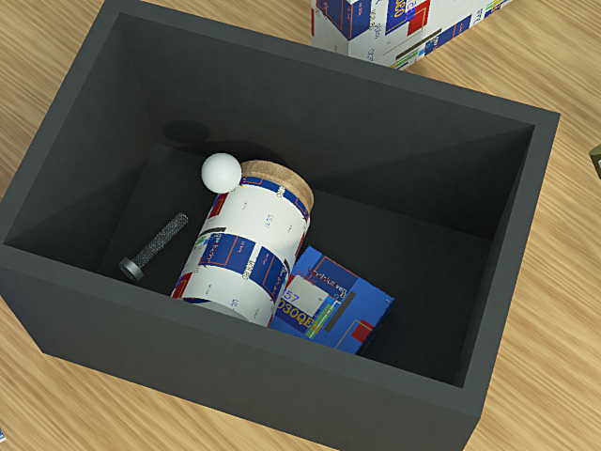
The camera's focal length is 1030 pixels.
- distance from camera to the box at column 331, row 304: 73cm
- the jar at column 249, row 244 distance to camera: 68cm
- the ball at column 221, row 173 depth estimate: 70cm
